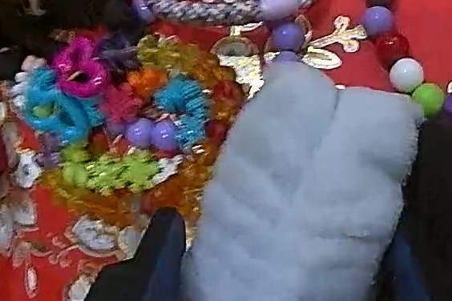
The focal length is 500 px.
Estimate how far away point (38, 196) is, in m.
0.16
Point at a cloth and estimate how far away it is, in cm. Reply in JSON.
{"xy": [302, 201], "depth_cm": 10.3}
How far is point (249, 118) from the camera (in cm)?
11.3
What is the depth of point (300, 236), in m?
0.10
